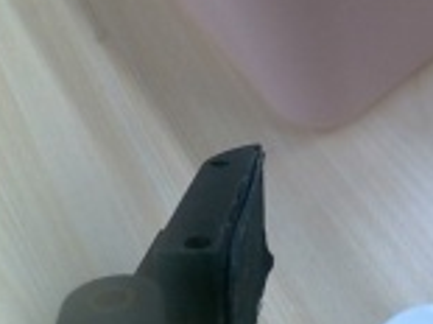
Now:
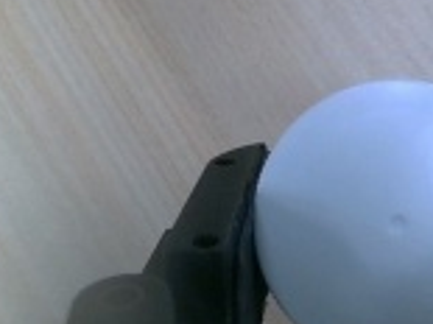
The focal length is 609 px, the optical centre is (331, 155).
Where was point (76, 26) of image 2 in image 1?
hidden
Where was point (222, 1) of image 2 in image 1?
[323, 252]
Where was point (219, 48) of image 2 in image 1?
[322, 284]
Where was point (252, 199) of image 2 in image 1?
out of view
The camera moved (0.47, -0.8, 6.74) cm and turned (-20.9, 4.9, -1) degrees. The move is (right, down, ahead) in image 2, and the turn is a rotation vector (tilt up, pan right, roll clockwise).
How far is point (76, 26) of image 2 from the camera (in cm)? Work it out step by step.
In image 1: hidden, so can't triangulate
Depth by eye ≈ 14.1 cm
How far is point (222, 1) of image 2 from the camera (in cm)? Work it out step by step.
In image 1: (323, 252)
Lens distortion: small
With the camera's turn undone = (323, 252) rotated by (20.9, -4.9, 1) degrees = (270, 26)
Parallax in x = 270 - 222 = 48 px
Pixels from centre = 270 - 331 = -61 px
Depth = (focal length · move right - pixels from centre · move ahead) / parallax = (609 · 0.47 - (-61) · 6.74) / 48 = (286.23 - (-411.14)) / 48 = 697.37 / 48 = 14.5 cm
